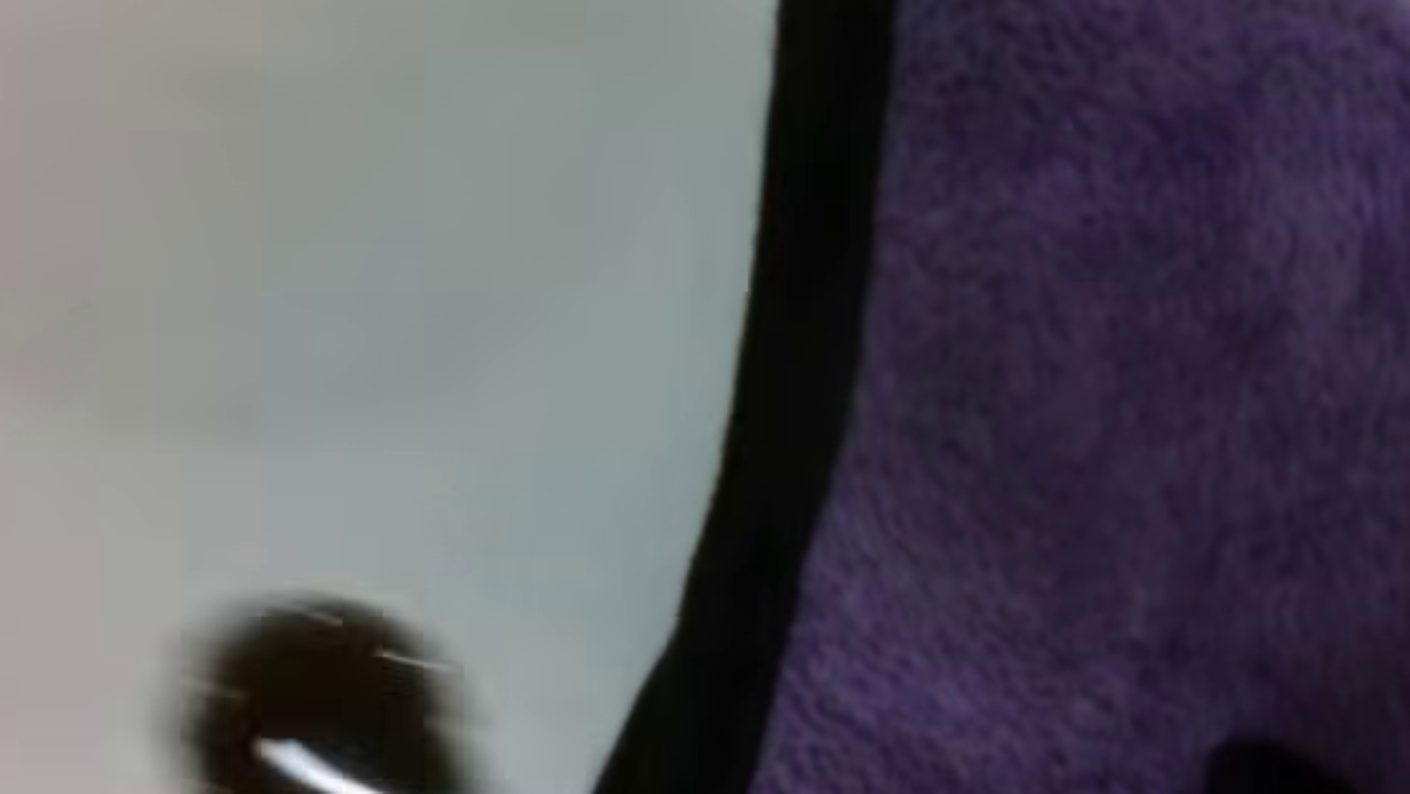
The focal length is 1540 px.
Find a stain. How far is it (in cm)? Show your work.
Position in the image: (325, 731)
Edge pixels: (194, 767), (458, 701)
Span in pixels = sqrt((458 - 194)^2 + (767 - 701)^2) = 272 px
Physical span ≈ 2.8 cm
Depth = focal length * physical span / span in pixels = 1540 * 2.8 / 272 = 15.9 cm
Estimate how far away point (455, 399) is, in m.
0.140
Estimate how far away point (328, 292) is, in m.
0.140
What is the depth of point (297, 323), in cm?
14.1
